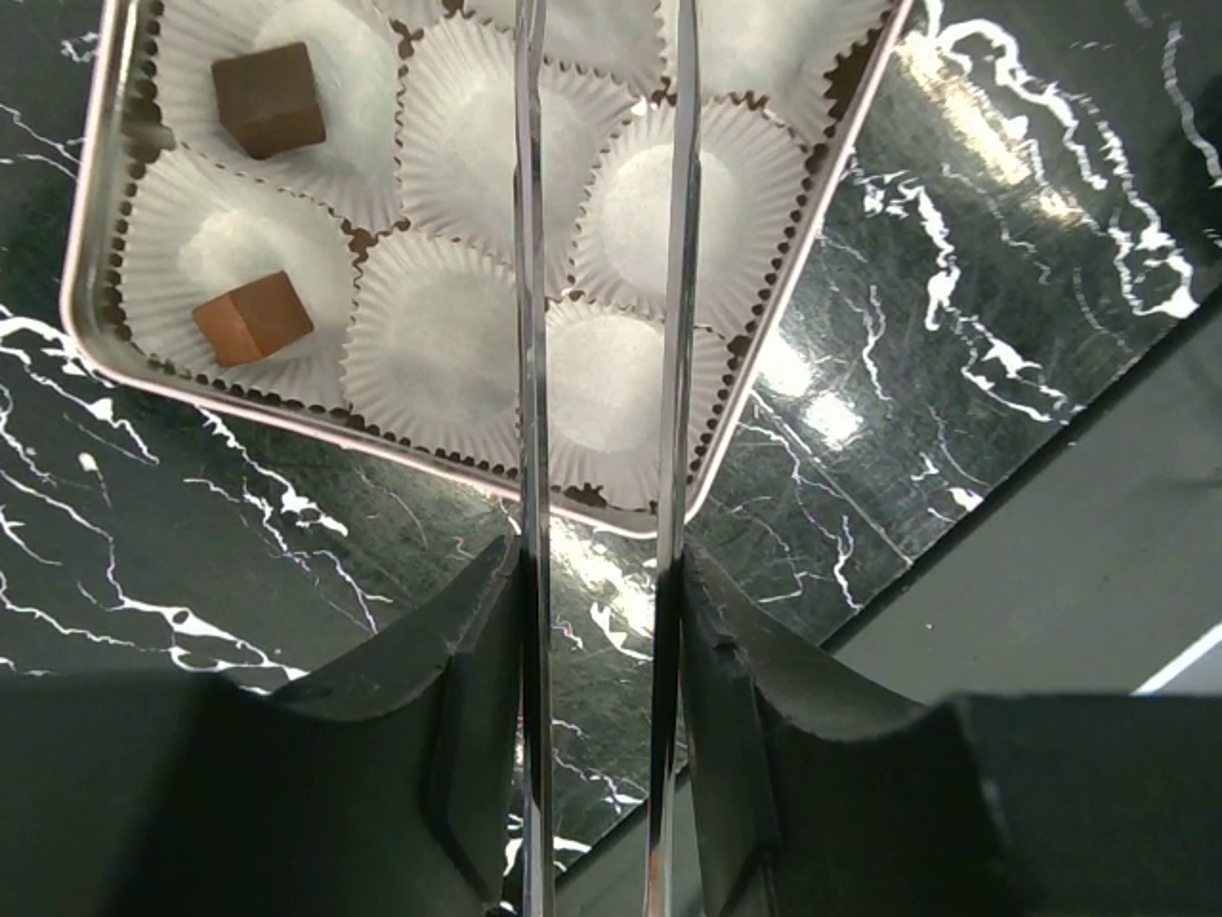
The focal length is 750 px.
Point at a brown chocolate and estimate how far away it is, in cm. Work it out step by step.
Pixel: (270, 109)
Edges: (218, 115), (315, 93)
Apparent size = sqrt((315 - 218)^2 + (115 - 93)^2) = 99 px
Real size ≈ 2.7 cm
Depth = focal length * real size / apparent size = 750 * 2.7 / 99 = 20.5 cm
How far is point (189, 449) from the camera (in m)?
0.261
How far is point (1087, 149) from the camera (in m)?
0.257
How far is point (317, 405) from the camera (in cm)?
22.7
